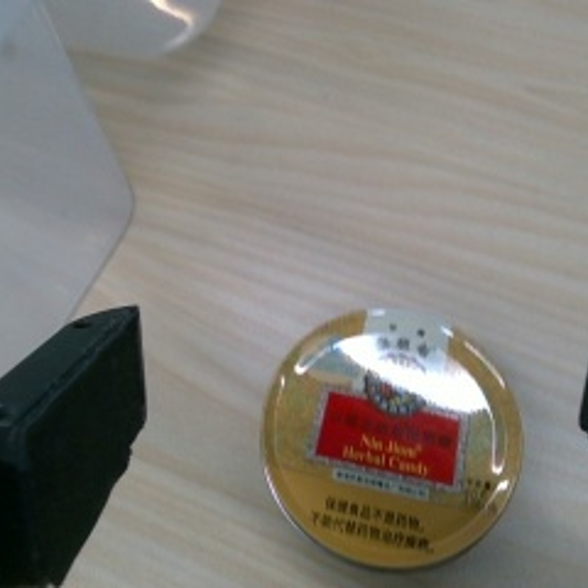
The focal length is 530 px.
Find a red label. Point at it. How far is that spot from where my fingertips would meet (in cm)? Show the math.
Where the fingertips would meet: pixel (352, 325), depth ≈ 11.2 cm
Red label: pixel (407, 447), depth ≈ 14.0 cm
Forward = object depth − fingertip depth = 14.0 − 11.2 = 2.8 cm
Right of the fingertips ≈ 1.7 cm
Down from the fingertips ≈ 3.4 cm
Distance = √(forward² + right² + down²) = √(2.8² + 1.7² + 3.4²) = 4.7 cm
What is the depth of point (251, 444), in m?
0.164
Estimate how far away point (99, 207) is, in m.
0.211
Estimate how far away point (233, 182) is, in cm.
21.4
